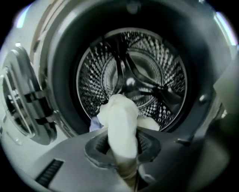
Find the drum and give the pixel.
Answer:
(164, 75)

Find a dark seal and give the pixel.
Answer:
(63,56)

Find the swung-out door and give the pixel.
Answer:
[22, 101]

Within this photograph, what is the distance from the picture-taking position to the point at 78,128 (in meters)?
0.141

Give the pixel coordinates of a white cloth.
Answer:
(120, 120)
